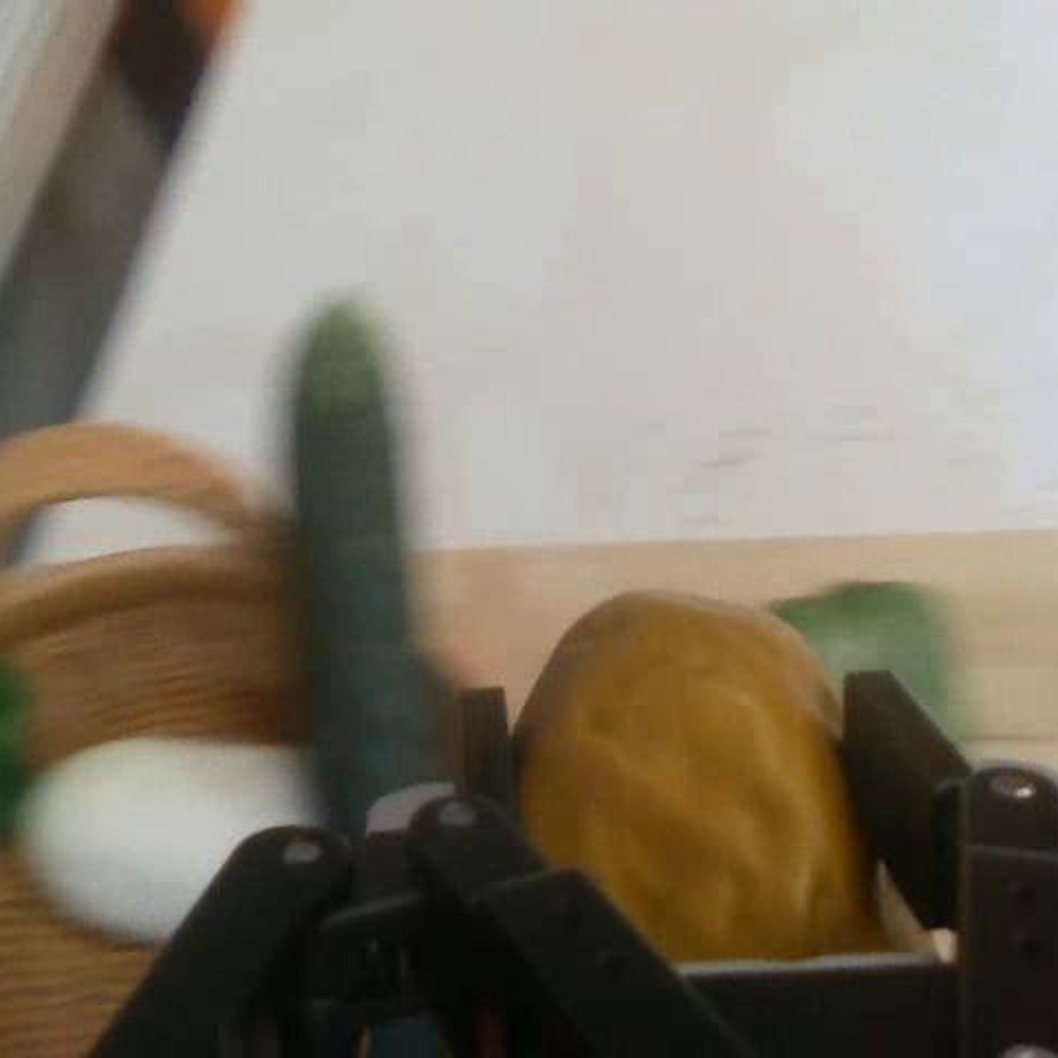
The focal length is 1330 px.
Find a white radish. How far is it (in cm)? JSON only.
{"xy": [150, 827], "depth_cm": 38.8}
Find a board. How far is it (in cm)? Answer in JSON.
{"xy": [1032, 620], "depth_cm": 45.7}
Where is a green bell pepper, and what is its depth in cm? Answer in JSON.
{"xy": [865, 629], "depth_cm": 38.6}
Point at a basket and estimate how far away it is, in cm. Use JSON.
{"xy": [62, 596], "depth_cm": 43.9}
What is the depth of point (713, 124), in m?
0.593
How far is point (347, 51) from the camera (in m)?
0.655
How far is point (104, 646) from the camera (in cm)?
44.8
